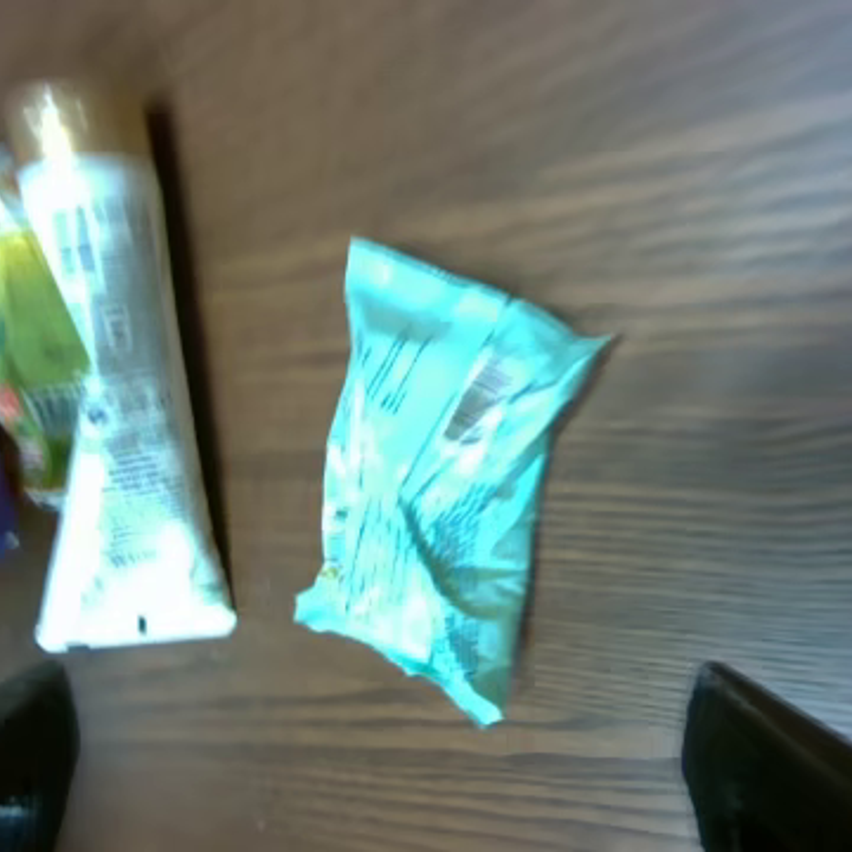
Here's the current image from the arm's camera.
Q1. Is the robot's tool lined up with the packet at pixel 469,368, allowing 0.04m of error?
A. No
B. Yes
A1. B. Yes

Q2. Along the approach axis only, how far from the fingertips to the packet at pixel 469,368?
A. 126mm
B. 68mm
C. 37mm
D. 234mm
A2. A. 126mm

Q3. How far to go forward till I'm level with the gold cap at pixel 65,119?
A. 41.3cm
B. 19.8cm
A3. B. 19.8cm

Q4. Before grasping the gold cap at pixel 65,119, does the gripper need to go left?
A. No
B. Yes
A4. B. Yes

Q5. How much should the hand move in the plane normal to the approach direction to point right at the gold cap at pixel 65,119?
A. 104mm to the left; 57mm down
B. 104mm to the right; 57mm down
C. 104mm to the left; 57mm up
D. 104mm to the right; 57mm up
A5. C. 104mm to the left; 57mm up

